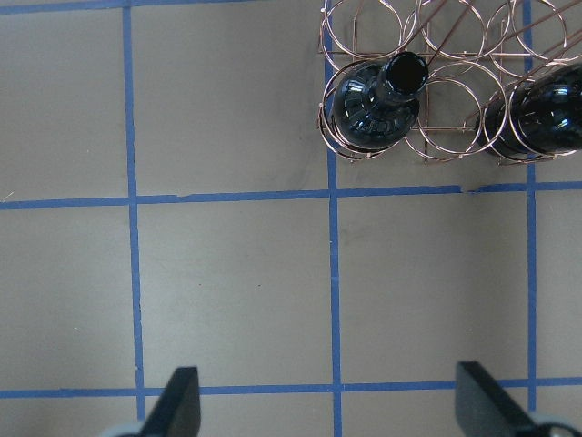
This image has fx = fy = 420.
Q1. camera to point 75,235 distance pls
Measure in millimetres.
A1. Roughly 517 mm from the viewpoint.

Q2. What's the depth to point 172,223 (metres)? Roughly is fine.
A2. Close to 0.51 m.

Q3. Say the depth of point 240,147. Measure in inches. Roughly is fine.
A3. The depth is 20 in.

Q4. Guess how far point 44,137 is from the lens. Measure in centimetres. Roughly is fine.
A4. It's about 51 cm away.

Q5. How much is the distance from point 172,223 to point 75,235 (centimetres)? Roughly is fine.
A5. roughly 12 cm

